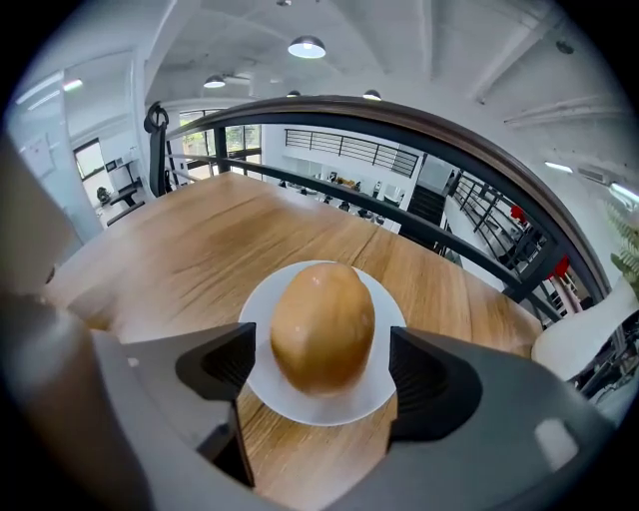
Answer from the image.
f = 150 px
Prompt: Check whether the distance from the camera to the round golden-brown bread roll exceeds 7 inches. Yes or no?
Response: no

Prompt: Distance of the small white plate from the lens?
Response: 5.5 inches

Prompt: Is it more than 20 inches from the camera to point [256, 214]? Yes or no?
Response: no

